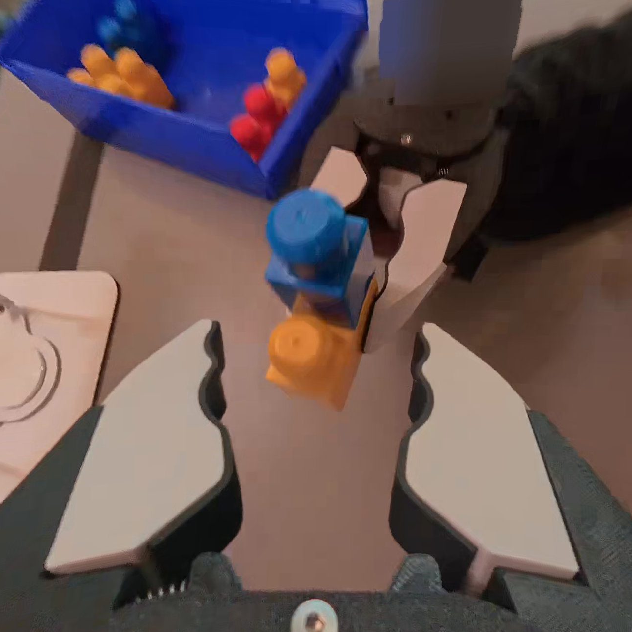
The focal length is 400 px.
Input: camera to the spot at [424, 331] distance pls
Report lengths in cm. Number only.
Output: 11.8
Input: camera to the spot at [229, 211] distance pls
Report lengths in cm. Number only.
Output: 41.6
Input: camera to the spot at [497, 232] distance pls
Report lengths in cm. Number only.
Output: 34.1
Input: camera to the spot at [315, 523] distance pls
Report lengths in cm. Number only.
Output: 29.2
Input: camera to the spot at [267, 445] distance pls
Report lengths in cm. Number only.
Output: 32.2
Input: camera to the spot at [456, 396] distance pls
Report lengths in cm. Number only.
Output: 9.1
